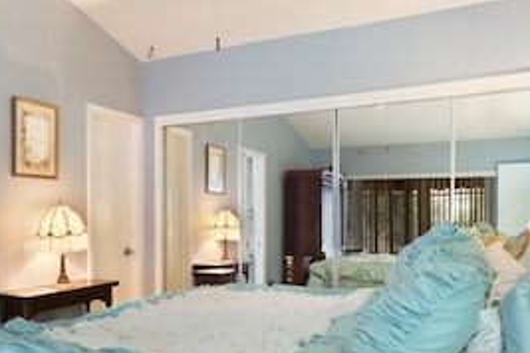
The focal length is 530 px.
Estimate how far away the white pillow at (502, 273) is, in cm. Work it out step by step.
Opposite edges: (494, 242), (498, 302)
Real span ≈ 21.3 cm
Span in the image = √((498 − 494)² + (302 − 242)²) = 60 px
Depth = focal length × real span / span in the image = 530 × 21.3 / 60 = 188.2 cm
